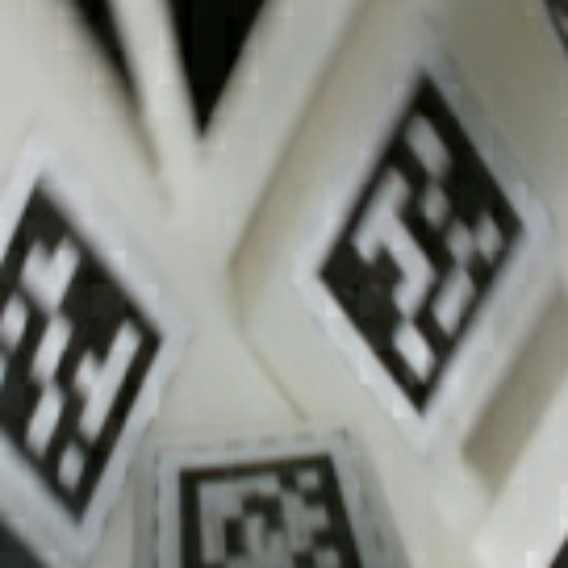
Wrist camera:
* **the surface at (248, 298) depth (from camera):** 8.9 cm.
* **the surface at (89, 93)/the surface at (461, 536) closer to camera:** The surface at (89, 93).
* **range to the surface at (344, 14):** 9.0 cm.
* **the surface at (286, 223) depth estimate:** 8.8 cm.
